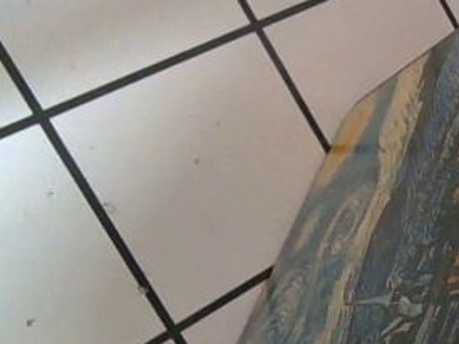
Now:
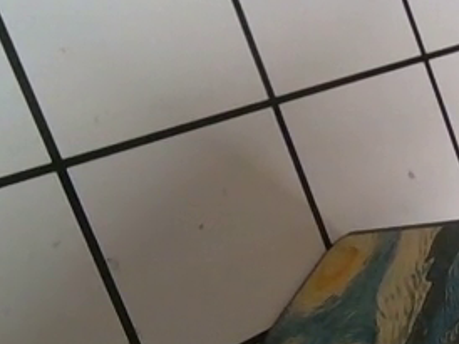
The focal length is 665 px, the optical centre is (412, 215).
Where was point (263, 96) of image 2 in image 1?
[244, 21]
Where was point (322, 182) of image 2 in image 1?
[321, 101]
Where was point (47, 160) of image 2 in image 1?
[28, 112]
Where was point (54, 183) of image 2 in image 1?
[39, 135]
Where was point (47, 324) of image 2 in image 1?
[54, 274]
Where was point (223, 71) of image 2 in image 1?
[197, 1]
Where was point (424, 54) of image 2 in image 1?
out of view
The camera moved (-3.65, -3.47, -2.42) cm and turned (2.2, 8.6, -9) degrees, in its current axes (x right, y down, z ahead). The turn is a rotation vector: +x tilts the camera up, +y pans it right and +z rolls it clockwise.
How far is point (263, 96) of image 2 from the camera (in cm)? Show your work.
In image 1: (244, 21)
Lens distortion: small
Without the rotation = (244, 21) rotated by (-2.2, -8.6, 9) degrees = (168, 7)
Parallax in x = 168 − 263 = -95 px
Pixels from centre = 168 − 412 = -244 px
Depth = (focal length × move right − pixels from centre × move ahead) ÷ parallax = (665 × (-3.65) − (-244) × (-2.42)) ÷ (-95) = (-2427.25 − 590.48) ÷ (-95) = -3017.73 ÷ (-95) = 31.8 cm
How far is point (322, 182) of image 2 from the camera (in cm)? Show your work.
In image 1: (321, 101)
Lens distortion: small
Without the rotation = (321, 101) rotated by (-2.2, -8.6, 9) degrees = (235, 103)
Parallax in x = 235 − 322 = -87 px
Pixels from centre = 235 − 412 = -177 px
Depth = (focal length × move right − pixels from centre × move ahead) ÷ parallax = (665 × (-3.65) − (-177) × (-2.42)) ÷ (-87) = (-2427.25 − 428.34) ÷ (-87) = -2855.59 ÷ (-87) = 32.8 cm
